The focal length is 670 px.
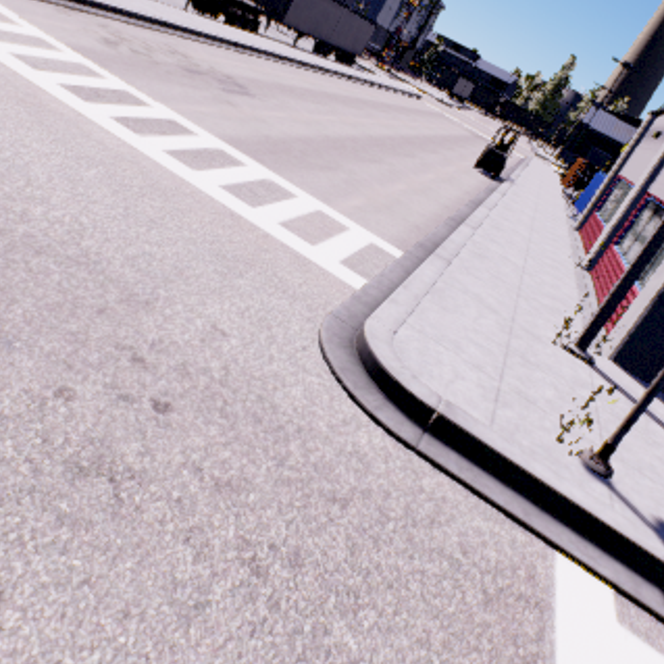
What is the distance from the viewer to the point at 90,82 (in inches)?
426

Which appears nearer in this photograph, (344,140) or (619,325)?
(619,325)

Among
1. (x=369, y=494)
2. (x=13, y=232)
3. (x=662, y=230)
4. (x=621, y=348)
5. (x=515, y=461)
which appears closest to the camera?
(x=369, y=494)

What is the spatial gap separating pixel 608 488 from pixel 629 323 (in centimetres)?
486

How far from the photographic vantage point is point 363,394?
6240 mm

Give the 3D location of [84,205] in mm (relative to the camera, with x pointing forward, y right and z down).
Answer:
(6808, -2595, -1357)

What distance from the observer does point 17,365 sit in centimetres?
439

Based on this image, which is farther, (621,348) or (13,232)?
(621,348)

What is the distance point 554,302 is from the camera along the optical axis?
40.7 ft

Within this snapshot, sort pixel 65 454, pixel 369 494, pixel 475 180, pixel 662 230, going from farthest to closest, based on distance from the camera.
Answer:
pixel 475 180 > pixel 662 230 > pixel 369 494 > pixel 65 454

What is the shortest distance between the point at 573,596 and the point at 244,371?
10.0ft

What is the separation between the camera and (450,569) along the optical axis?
492 cm

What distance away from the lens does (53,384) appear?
14.5 feet

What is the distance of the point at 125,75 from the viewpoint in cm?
1240

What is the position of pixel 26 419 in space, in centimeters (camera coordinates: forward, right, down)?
(405, -183, 49)

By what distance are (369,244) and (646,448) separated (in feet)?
16.0

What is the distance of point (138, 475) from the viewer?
415 cm

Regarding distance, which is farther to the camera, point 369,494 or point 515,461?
point 515,461

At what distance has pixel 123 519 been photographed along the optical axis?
3.84 meters

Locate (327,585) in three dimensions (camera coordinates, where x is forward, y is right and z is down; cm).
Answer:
(421, -3, 147)

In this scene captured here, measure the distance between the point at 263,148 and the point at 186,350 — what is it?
8.20 m

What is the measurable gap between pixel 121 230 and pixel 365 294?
315 centimetres

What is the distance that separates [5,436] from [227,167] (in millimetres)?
7393
